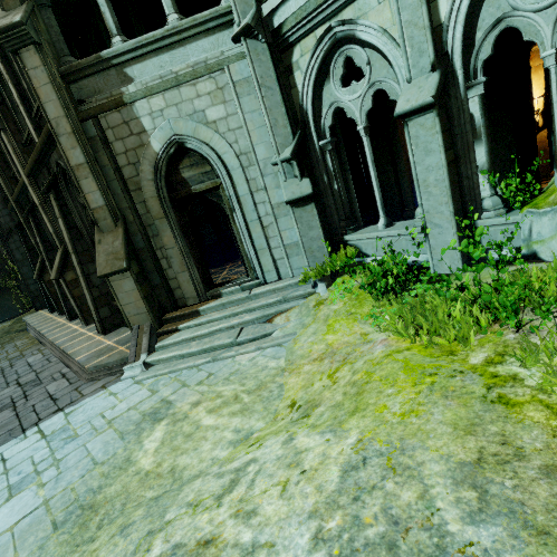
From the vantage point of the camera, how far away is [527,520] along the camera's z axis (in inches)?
81.5

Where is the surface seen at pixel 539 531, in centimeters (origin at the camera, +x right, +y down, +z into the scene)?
(153, 149, 199)

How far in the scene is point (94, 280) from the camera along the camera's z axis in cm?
1102

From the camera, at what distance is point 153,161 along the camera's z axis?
869cm

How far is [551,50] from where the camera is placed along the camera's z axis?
4943mm

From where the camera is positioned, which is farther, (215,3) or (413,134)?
(215,3)

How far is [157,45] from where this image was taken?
8172 mm

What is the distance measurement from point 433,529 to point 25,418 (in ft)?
28.6

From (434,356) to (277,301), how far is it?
475cm

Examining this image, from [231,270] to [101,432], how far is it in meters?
6.71

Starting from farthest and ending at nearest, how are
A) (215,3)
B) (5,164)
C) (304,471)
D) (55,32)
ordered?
(5,164) > (215,3) > (55,32) > (304,471)

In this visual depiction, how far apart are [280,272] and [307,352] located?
3364 mm

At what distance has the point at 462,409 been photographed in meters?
3.11

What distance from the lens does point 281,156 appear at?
26.4 feet

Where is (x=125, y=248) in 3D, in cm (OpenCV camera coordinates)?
(-362, -69, 861)

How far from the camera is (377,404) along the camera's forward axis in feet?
12.0

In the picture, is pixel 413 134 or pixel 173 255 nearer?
pixel 413 134

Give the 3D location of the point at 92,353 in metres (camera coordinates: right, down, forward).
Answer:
(-5.09, 2.07, 9.82)

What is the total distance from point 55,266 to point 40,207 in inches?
80.8

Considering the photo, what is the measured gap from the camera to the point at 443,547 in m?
2.05

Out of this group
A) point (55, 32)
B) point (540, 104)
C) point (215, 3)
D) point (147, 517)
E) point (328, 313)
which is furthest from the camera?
point (215, 3)

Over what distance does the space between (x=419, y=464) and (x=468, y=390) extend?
3.41ft

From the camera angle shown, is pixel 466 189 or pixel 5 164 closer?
pixel 466 189
